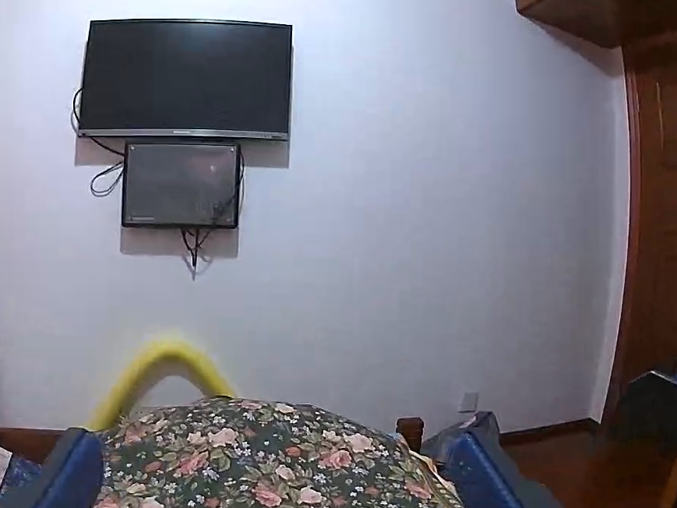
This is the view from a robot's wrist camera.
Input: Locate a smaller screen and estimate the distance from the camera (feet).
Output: (181,185), 5 ft
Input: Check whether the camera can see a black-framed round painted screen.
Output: No.
